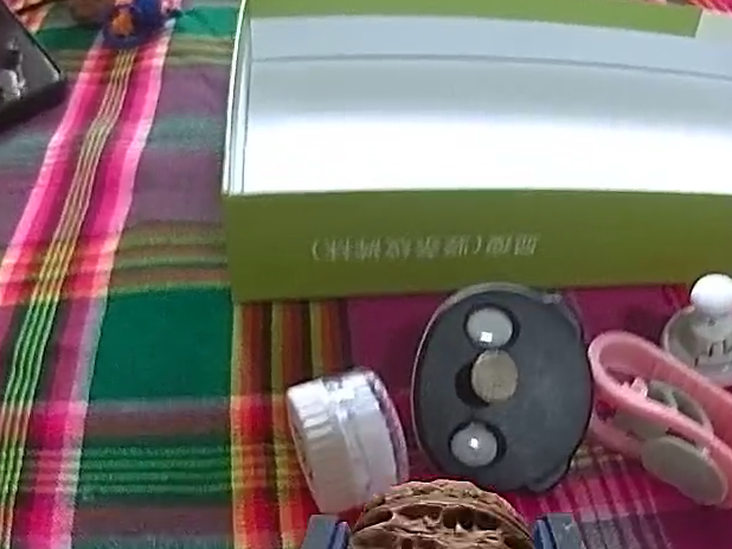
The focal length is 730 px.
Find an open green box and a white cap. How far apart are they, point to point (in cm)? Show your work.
Open green box: at (559, 246), depth: about 19.4 cm
White cap: at (348, 438), depth: about 13.9 cm
Gap across the image: about 6.7 cm
Depth gap = 19.4 - 13.9 = 5.5 cm
Straight-line distance = sqrt(gap across the image^2 + depth gap^2) = sqrt(6.7^2 + 5.5^2) = 8.7 cm
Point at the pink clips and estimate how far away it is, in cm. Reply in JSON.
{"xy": [666, 423], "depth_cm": 16.1}
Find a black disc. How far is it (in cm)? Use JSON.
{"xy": [502, 388], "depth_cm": 15.3}
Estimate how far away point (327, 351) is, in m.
0.185
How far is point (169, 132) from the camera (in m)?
0.244
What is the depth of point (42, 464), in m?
0.152
